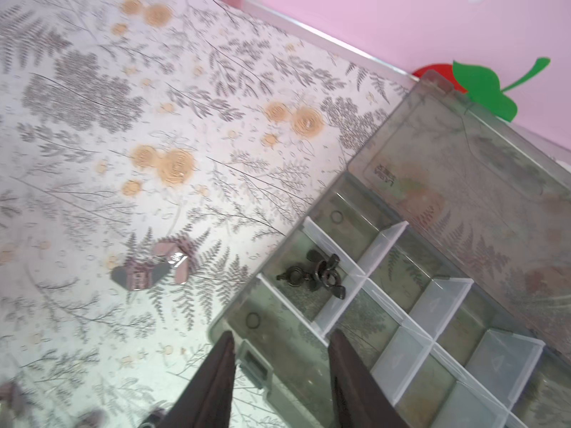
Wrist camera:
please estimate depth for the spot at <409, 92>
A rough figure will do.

308 millimeters

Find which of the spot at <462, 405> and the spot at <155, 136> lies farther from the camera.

The spot at <155, 136>

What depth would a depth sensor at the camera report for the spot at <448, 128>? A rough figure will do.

316 millimeters

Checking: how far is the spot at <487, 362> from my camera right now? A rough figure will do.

241 millimeters

